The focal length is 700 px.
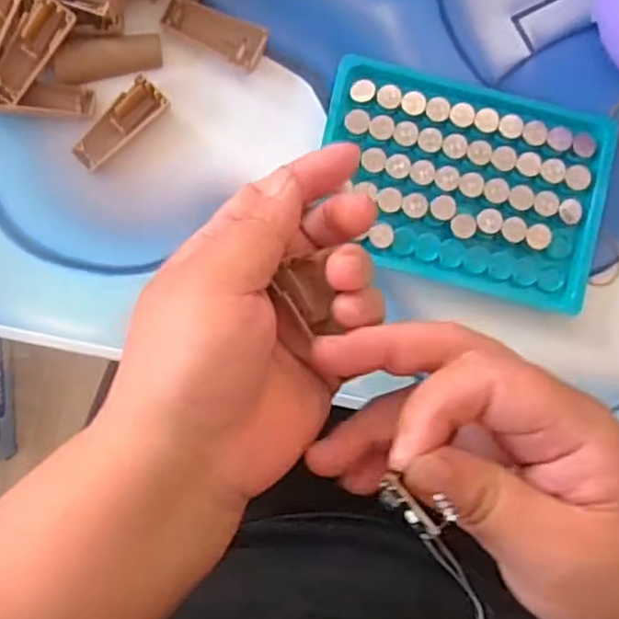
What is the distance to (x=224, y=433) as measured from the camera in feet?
0.72

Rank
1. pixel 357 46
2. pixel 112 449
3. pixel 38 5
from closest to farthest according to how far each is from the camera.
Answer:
1. pixel 112 449
2. pixel 38 5
3. pixel 357 46

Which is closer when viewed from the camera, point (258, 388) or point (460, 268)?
point (258, 388)

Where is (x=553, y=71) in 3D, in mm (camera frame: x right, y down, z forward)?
(114, -113, 350)

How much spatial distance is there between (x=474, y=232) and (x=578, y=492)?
14.0 cm

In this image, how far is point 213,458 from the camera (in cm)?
21.8

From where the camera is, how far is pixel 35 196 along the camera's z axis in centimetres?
31.8

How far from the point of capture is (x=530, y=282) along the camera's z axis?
340 mm

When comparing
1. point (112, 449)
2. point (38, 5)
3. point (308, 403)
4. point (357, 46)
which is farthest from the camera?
point (357, 46)

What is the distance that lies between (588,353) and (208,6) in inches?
9.47

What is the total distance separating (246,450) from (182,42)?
0.20m

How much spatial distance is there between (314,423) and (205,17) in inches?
7.92

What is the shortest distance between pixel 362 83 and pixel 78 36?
13.2 centimetres

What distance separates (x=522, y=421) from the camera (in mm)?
221

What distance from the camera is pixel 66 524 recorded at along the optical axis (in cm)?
21.0

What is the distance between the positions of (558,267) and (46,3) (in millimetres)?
261

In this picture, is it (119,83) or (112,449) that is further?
(119,83)

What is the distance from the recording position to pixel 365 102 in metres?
0.33

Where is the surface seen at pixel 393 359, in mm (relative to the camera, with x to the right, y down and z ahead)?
(27, 16, 238)

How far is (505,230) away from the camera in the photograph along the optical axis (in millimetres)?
332

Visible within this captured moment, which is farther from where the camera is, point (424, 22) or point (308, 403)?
point (424, 22)

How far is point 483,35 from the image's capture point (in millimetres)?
349

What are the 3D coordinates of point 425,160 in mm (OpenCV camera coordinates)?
(52, -68, 330)
